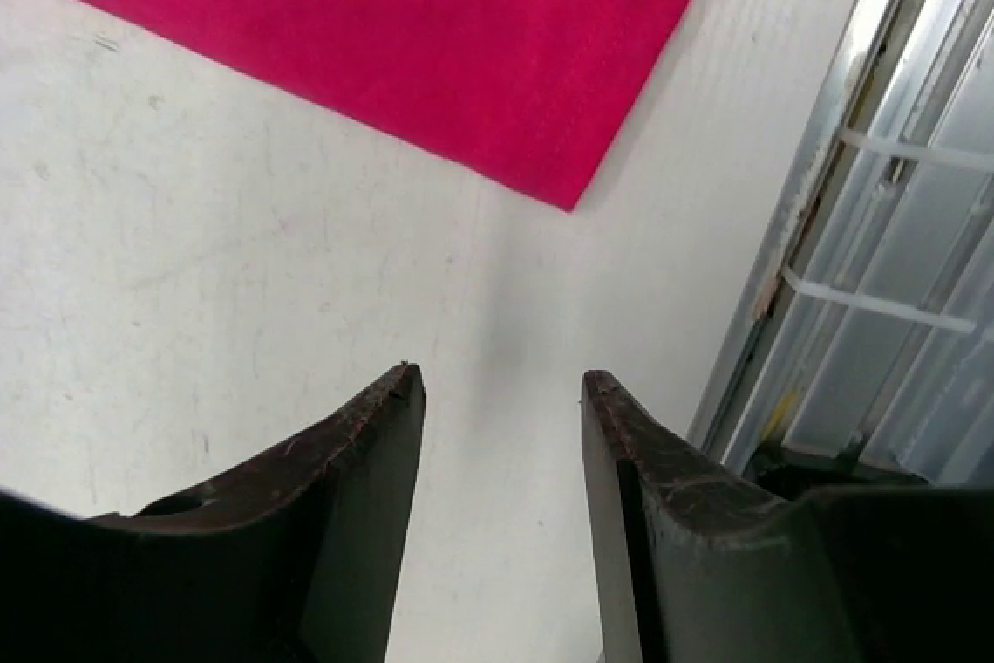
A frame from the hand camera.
How long is a straight line from the fingertips to the cloth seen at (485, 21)?
Roughly 10 centimetres.
